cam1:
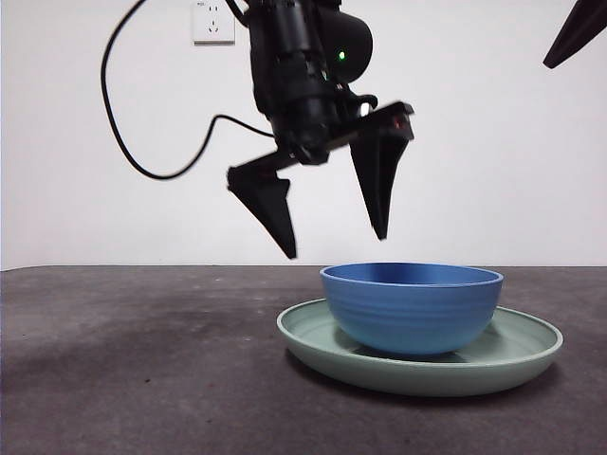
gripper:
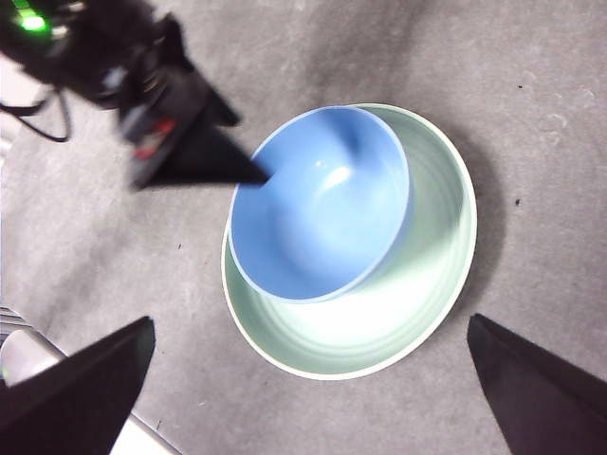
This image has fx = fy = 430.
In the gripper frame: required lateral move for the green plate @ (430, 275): right
